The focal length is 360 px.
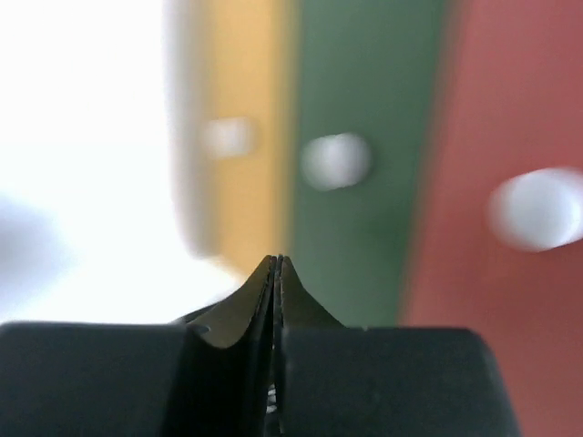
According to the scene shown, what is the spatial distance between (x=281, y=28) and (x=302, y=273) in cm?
11.3

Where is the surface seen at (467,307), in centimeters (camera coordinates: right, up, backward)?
(5.6, -2.6, -11.2)

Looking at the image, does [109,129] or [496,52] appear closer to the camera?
[496,52]

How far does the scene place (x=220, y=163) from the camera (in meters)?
0.212

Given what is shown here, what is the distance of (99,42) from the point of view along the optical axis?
0.172 metres

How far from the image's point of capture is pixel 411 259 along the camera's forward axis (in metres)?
0.129

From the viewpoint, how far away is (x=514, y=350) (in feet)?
0.347

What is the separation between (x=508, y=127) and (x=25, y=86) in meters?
0.191

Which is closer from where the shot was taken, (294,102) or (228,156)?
(294,102)

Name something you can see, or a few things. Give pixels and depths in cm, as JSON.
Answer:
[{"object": "drawer box", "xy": [364, 109], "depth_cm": 13.1}]

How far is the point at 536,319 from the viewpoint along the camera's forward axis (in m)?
0.100

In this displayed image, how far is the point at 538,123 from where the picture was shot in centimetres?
9.2

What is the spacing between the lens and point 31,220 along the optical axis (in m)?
0.174

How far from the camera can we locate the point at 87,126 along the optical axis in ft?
0.589

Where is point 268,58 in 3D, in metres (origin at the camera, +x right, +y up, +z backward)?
(-0.011, 0.075, -0.161)

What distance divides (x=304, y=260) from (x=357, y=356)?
5.74 inches

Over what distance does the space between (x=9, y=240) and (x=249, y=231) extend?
11.8 centimetres

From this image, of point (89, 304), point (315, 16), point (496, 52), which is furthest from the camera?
point (89, 304)
